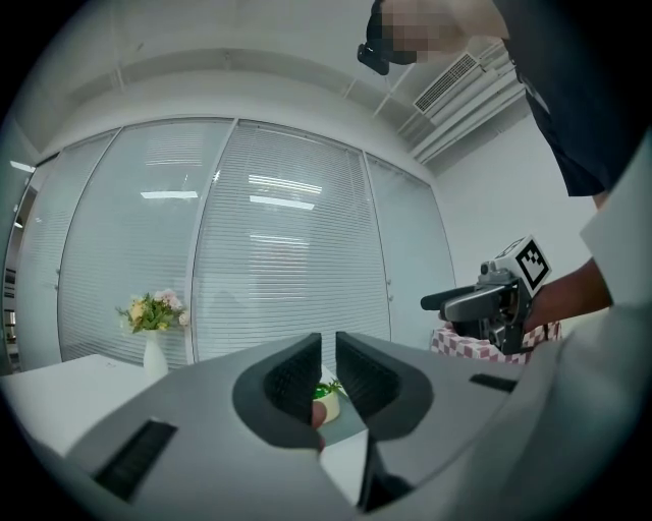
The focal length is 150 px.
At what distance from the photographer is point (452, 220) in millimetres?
1364

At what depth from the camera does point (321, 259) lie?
763 mm

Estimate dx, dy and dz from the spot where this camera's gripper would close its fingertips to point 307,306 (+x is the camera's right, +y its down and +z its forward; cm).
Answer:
(-9.5, 16.2, 57.5)

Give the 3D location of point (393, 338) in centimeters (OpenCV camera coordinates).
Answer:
(41.3, 48.0, 83.4)

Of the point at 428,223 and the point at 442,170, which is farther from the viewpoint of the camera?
the point at 442,170

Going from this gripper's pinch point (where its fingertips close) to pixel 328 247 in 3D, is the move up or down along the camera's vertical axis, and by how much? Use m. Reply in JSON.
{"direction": "up", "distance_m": 0.117}

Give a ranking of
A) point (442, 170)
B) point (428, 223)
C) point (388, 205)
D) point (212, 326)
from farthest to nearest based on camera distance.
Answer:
point (442, 170), point (428, 223), point (388, 205), point (212, 326)

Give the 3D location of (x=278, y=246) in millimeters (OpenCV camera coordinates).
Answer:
(-221, -62, 695)

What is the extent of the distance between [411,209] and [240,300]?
140.4cm

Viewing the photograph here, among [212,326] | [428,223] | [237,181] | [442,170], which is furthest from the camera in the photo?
[442,170]

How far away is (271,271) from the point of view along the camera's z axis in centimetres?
66.1

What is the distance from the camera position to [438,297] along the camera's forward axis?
237 mm

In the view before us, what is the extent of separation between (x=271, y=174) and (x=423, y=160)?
6.044 feet

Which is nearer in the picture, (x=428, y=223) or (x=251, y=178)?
(x=251, y=178)

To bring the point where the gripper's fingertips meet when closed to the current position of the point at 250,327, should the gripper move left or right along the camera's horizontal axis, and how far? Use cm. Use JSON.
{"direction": "left", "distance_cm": 32.6}

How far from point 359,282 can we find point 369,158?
106.4 centimetres

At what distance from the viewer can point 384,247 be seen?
957mm

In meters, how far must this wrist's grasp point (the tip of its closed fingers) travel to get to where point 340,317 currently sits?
0.669

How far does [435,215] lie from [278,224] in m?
1.587

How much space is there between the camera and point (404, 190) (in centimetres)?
123.6

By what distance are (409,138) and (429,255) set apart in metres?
1.743

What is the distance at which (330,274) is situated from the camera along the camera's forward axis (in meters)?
0.764

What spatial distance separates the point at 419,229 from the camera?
1.183 metres

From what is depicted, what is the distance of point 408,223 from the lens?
1131mm

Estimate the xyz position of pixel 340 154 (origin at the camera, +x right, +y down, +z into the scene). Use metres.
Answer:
(0.109, -0.793, 1.011)

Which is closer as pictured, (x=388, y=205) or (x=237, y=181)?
(x=237, y=181)

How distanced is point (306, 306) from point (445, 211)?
5.928 ft
